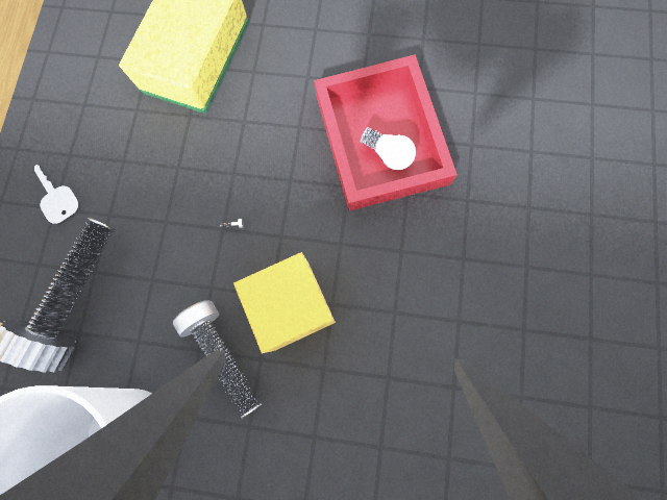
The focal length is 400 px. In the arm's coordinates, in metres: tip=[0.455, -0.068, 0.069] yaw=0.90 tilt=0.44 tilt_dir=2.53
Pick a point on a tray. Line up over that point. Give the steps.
Tray: at (385, 110)
Spot straight below the gripper: (344, 347)
Error right in the image ≈ 0.027 m
Error up in the image ≈ 0.189 m
Image right, in the arm's axes = (cos(yaw), sin(yaw)) = (cos(0.90), sin(0.90)) = (0.622, 0.783)
Image up, in the arm's axes = (-sin(yaw), cos(yaw)) = (-0.783, 0.622)
Move = error right × image right + error up × image up = 0.027 × (0.622, 0.783) + 0.189 × (-0.783, 0.622) = (-0.131, 0.139) m
Target = tip + move = (0.455, -0.068) + (-0.131, 0.139) = (0.324, 0.071) m
Distance to move = √((-0.131)² + 0.139²) = 0.191 m
Lined up to begin with (within 0.02 m)? 0.191 ≥ 0.02, so no
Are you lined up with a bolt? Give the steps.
Bolt: at (210, 343)
Spot straight below the gripper: (344, 347)
Error right in the image ≈ -0.093 m
Error up in the image ≈ -0.001 m
Image right, in the arm's axes = (cos(yaw), sin(yaw)) = (cos(0.90), sin(0.90)) = (0.622, 0.783)
Image up, in the arm's axes = (-sin(yaw), cos(yaw)) = (-0.783, 0.622)
Move = error right × image right + error up × image up = -0.093 × (0.622, 0.783) + (-0.001) × (-0.783, 0.622) = (-0.057, -0.073) m
Target = tip + move = (0.455, -0.068) + (-0.057, -0.073) = (0.398, -0.141) m
Distance to move = √((-0.057)² + (-0.073)²) = 0.093 m
Lined up (within 0.02 m)? 0.093 ≥ 0.02, so no
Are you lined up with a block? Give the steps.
Block: at (283, 303)
Spot straight below the gripper: (344, 347)
Error right in the image ≈ -0.038 m
Error up in the image ≈ 0.026 m
Image right, in the arm's axes = (cos(yaw), sin(yaw)) = (cos(0.90), sin(0.90)) = (0.622, 0.783)
Image up, in the arm's axes = (-sin(yaw), cos(yaw)) = (-0.783, 0.622)
Move = error right × image right + error up × image up = -0.038 × (0.622, 0.783) + 0.026 × (-0.783, 0.622) = (-0.044, -0.014) m
Target = tip + move = (0.455, -0.068) + (-0.044, -0.014) = (0.411, -0.082) m
Distance to move = √((-0.044)² + (-0.014)²) = 0.046 m
Lined up (within 0.02 m)? 0.046 ≥ 0.02, so no
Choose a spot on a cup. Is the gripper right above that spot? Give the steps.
Cup: at (53, 424)
Spot straight below the gripper: (344, 347)
Error right in the image ≈ -0.182 m
Error up in the image ≈ -0.054 m
Image right, in the arm's axes = (cos(yaw), sin(yaw)) = (cos(0.90), sin(0.90)) = (0.622, 0.783)
Image up, in the arm's axes = (-sin(yaw), cos(yaw)) = (-0.783, 0.622)
Move = error right × image right + error up × image up = -0.182 × (0.622, 0.783) + (-0.054) × (-0.783, 0.622) = (-0.071, -0.176) m
Target = tip + move = (0.455, -0.068) + (-0.071, -0.176) = (0.384, -0.244) m
Distance to move = √((-0.071)² + (-0.176)²) = 0.190 m
Lined up (within 0.02 m)? 0.190 ≥ 0.02, so no
